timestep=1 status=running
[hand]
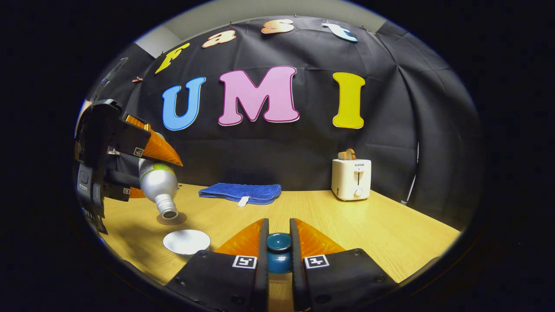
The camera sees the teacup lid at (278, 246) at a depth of 8.8 cm.
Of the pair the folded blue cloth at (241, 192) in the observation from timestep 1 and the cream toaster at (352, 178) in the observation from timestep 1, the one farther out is the folded blue cloth.
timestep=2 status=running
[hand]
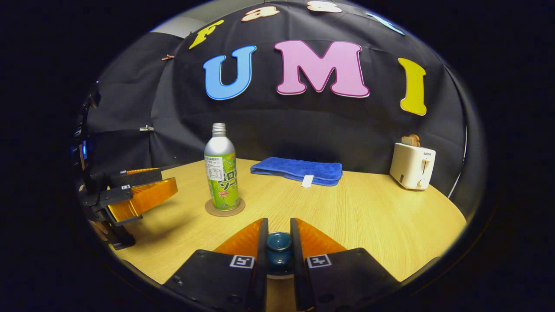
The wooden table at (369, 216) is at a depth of 24.9 cm.
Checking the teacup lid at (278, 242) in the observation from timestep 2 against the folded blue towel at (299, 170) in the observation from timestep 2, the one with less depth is the teacup lid.
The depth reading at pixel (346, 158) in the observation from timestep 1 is 54.1 cm.
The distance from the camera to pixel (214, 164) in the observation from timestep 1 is 69.8 cm.
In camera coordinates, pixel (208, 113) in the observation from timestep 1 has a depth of 62.5 cm.
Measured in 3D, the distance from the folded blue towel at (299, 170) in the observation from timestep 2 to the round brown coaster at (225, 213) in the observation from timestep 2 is 38.0 cm.
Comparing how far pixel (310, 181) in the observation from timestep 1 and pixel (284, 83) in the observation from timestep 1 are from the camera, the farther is pixel (310, 181) in the observation from timestep 1.
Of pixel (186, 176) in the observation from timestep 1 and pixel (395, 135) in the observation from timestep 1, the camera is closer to pixel (395, 135) in the observation from timestep 1.
